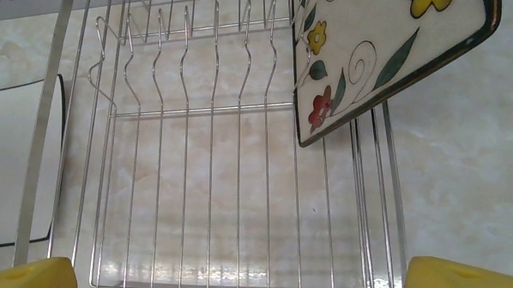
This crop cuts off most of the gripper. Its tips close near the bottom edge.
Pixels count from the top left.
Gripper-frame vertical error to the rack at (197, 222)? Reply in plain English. It's 16.7cm down in the gripper's frame.
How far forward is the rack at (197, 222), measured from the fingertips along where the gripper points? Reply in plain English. Roughly 23.3cm ahead of the tips.
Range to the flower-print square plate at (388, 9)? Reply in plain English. It's about 23.4cm away.
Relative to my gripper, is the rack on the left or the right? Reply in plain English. I'd say left.
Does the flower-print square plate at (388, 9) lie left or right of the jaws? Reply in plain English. The answer is right.
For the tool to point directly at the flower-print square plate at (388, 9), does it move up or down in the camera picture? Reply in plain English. It's up.
